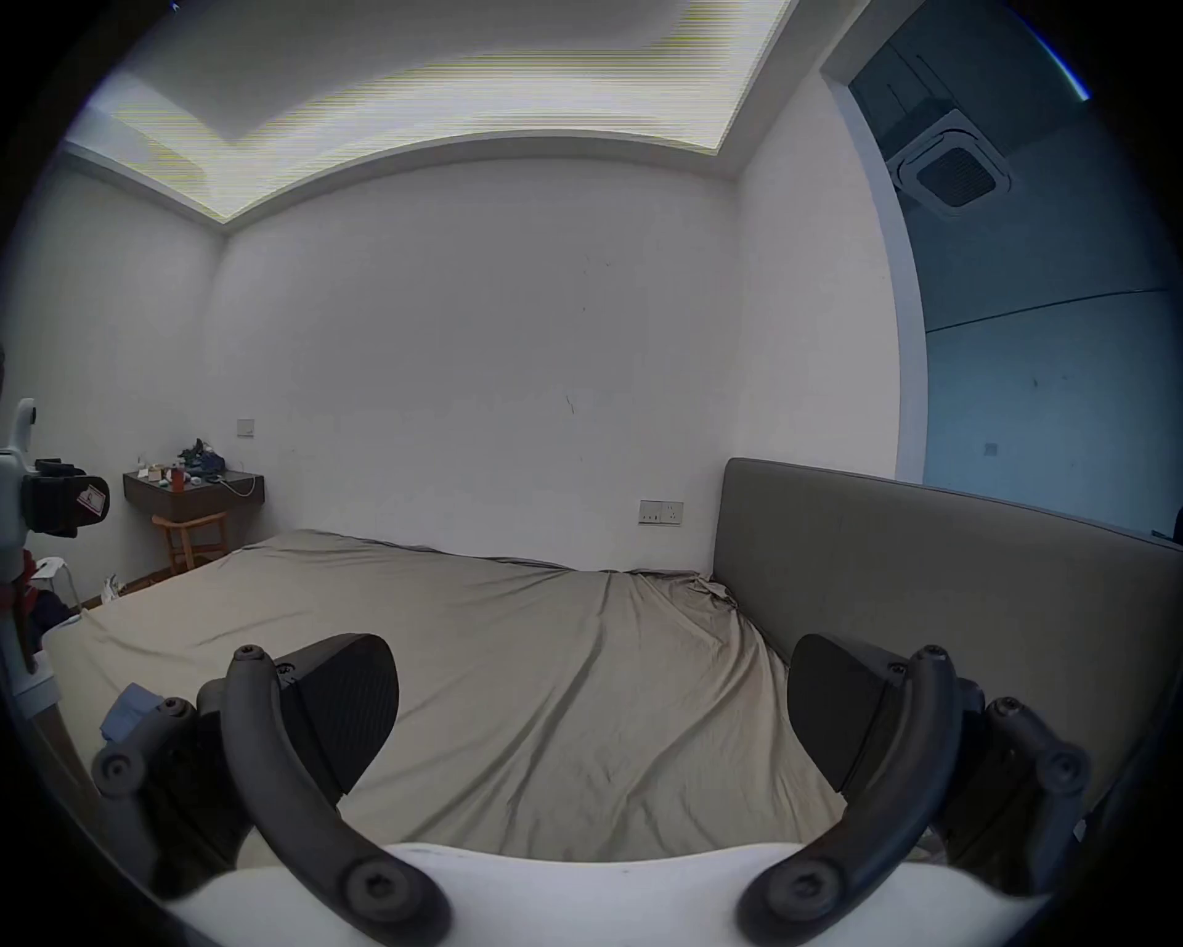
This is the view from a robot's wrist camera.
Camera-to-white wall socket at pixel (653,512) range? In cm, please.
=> 139.1 cm, roughly.
